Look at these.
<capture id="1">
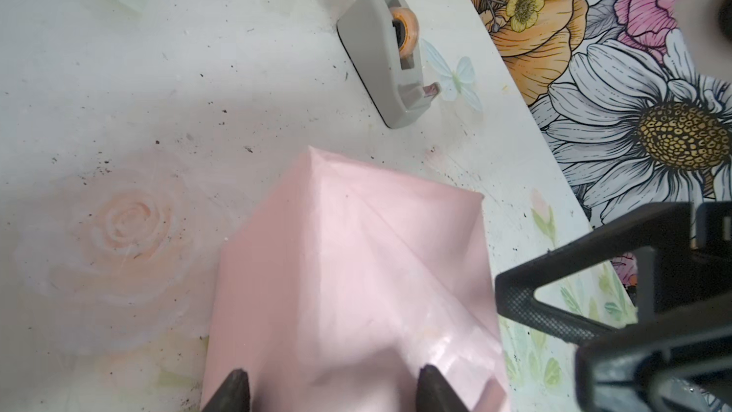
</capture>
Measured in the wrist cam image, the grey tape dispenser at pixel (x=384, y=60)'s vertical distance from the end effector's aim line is 5.9 cm up.
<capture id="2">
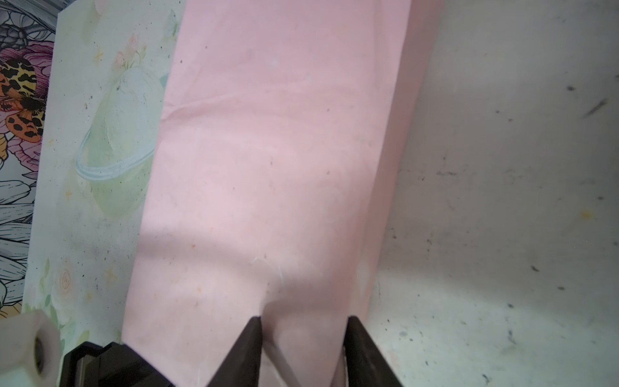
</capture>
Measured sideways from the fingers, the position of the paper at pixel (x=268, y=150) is 1.4 cm left.
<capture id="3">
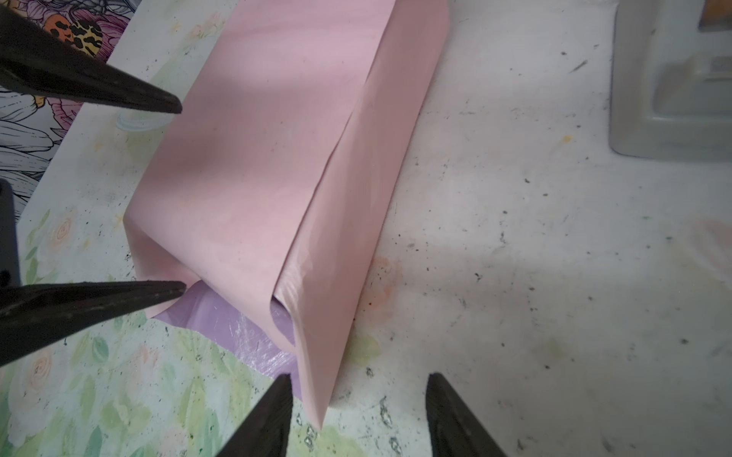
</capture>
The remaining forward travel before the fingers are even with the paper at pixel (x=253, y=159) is 7.4 cm.
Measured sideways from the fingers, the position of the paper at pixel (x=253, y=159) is 5.2 cm left.
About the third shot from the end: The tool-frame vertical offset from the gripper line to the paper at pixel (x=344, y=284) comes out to 2.6 cm up.
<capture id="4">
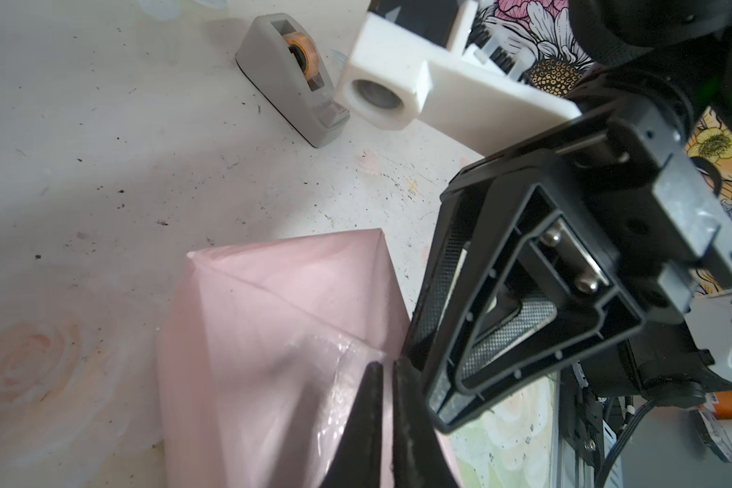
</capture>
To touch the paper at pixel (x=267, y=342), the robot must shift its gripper 3.7 cm left, 0.5 cm up and 0.9 cm forward.
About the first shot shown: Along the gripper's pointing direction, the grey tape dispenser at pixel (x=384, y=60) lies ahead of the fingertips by 26.7 cm.
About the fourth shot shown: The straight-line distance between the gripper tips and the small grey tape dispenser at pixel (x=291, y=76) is 27.3 cm.
